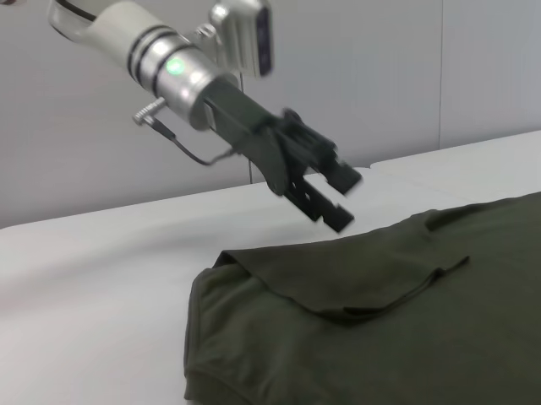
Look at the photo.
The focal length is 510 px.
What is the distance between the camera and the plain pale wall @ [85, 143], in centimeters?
About 76.7 centimeters

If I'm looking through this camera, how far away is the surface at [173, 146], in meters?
About 0.816 meters

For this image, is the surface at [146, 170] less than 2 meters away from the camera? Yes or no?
Yes

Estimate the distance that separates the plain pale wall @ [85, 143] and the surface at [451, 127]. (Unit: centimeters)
About 67.3 centimeters

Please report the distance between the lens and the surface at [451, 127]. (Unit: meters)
About 1.007 meters

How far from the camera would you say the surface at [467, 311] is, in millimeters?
About 393 millimeters

